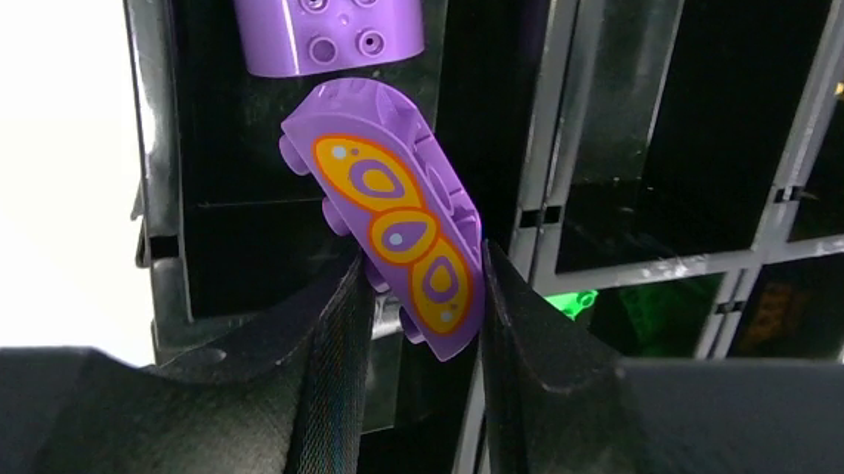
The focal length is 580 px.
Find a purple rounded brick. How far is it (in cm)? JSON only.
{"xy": [328, 18], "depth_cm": 17.8}
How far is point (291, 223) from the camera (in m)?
0.22
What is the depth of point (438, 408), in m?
0.26
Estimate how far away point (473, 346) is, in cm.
22.2
